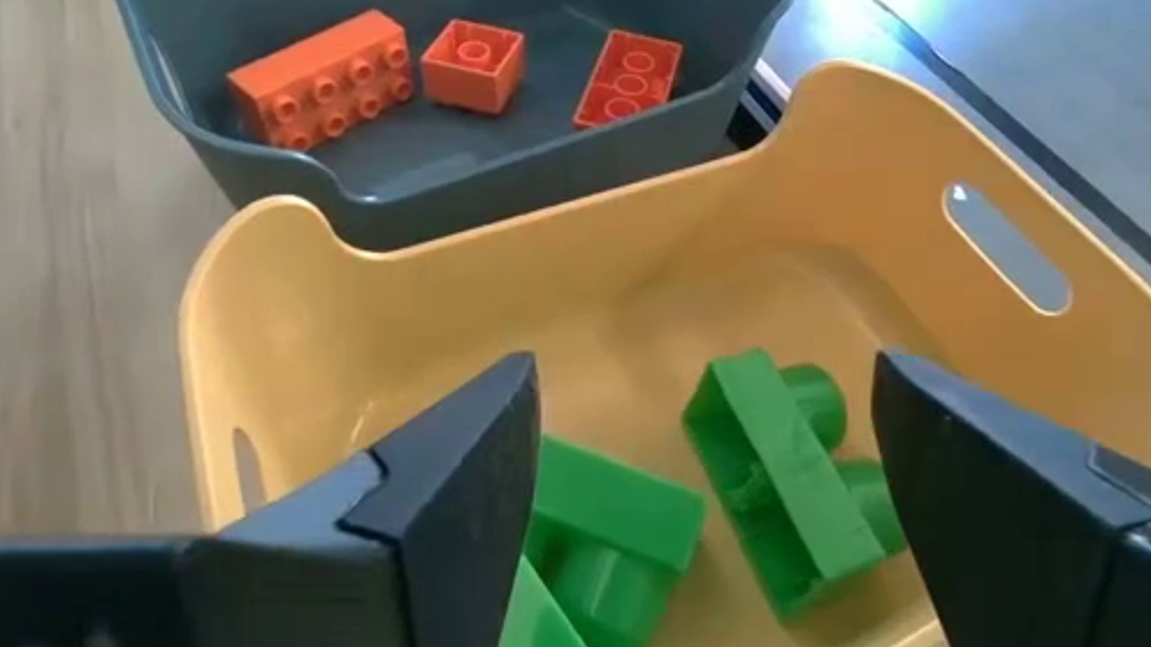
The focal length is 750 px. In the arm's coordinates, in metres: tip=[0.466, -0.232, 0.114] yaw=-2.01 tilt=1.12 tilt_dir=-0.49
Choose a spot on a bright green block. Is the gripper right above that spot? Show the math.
Bright green block: at (616, 518)
Going straight down, the gripper lands at: (648, 604)
Gap right in the picture ~ -0.009 m
Gap up in the picture ~ 0.017 m
Picture right, in the arm's axes = (cos(yaw), sin(yaw)) = (cos(-2.01), sin(-2.01)) = (-0.425, -0.905)
Picture up, in the arm's axes = (-sin(yaw), cos(yaw)) = (0.905, -0.425)
Move = gap right * picture right + gap up * picture up = -0.009 * (-0.425, -0.905) + 0.017 * (0.905, -0.425) = (0.019, 0.001) m
New position = tip + move = (0.466, -0.232) + (0.019, 0.001) = (0.485, -0.231) m
Distance to move = sqrt(0.019**2 + 0.001**2) = 0.019 m
Lined up (within 0.02 m)? 0.019 < 0.02, so yes
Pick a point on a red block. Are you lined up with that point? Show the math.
Red block: at (632, 82)
Going straight down, the gripper lands at: (648, 604)
Gap right in the picture ~ -0.007 m
Gap up in the picture ~ 0.198 m
Picture right, in the arm's axes = (cos(yaw), sin(yaw)) = (cos(-2.01), sin(-2.01)) = (-0.425, -0.905)
Picture up, in the arm's axes = (-sin(yaw), cos(yaw)) = (0.905, -0.425)
Move = gap right * picture right + gap up * picture up = -0.007 * (-0.425, -0.905) + 0.198 * (0.905, -0.425) = (0.182, -0.078) m
New position = tip + move = (0.466, -0.232) + (0.182, -0.078) = (0.648, -0.310) m
Distance to move = sqrt(0.182**2 + (-0.078)**2) = 0.198 m
Lined up (within 0.02 m)? 0.198 >= 0.02, so no
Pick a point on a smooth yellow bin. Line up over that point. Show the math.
Smooth yellow bin: at (792, 251)
Going straight down, the gripper lands at: (648, 604)
Gap right in the picture ~ 0.052 m
Gap up in the picture ~ 0.124 m
Picture right, in the arm's axes = (cos(yaw), sin(yaw)) = (cos(-2.01), sin(-2.01)) = (-0.425, -0.905)
Picture up, in the arm's axes = (-sin(yaw), cos(yaw)) = (0.905, -0.425)
Move = gap right * picture right + gap up * picture up = 0.052 * (-0.425, -0.905) + 0.124 * (0.905, -0.425) = (0.090, -0.100) m
New position = tip + move = (0.466, -0.232) + (0.090, -0.100) = (0.556, -0.332) m
Distance to move = sqrt(0.090**2 + (-0.100)**2) = 0.135 m
Lined up before moving (within 0.02 m)? 0.135 >= 0.02, so no
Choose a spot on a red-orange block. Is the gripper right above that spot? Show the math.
Red-orange block: at (316, 89)
Going straight down, the gripper lands at: (648, 604)
Gap right in the picture ~ -0.123 m
Gap up in the picture ~ 0.170 m
Picture right, in the arm's axes = (cos(yaw), sin(yaw)) = (cos(-2.01), sin(-2.01)) = (-0.425, -0.905)
Picture up, in the arm's axes = (-sin(yaw), cos(yaw)) = (0.905, -0.425)
Move = gap right * picture right + gap up * picture up = -0.123 * (-0.425, -0.905) + 0.170 * (0.905, -0.425) = (0.206, 0.039) m
New position = tip + move = (0.466, -0.232) + (0.206, 0.039) = (0.672, -0.193) m
Distance to move = sqrt(0.206**2 + 0.039**2) = 0.210 m
Lined up (within 0.02 m)? 0.210 >= 0.02, so no
